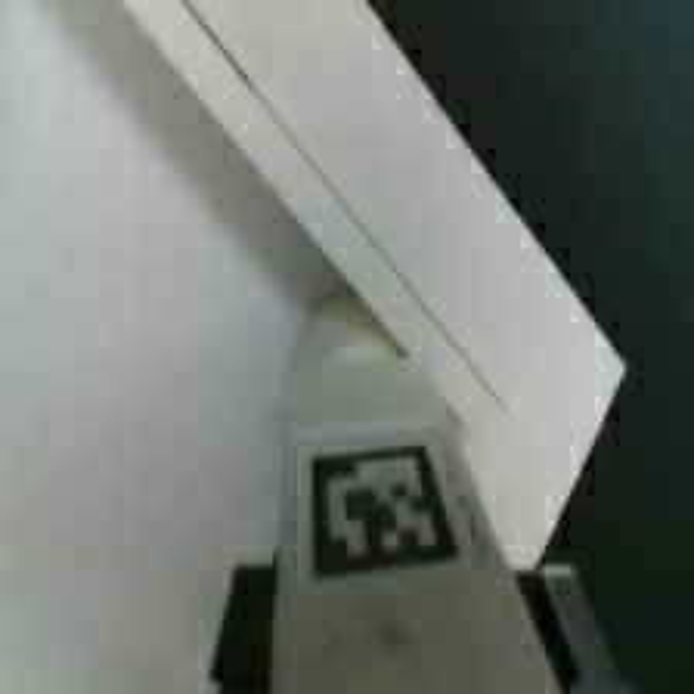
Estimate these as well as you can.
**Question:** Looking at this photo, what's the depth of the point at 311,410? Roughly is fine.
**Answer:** From the lens, the point at 311,410 is about 88 millimetres away.

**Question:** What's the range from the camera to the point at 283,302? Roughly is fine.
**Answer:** Seen from the camera, the point at 283,302 lies at a depth of 135 millimetres.

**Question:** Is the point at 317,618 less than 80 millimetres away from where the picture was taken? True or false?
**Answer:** true

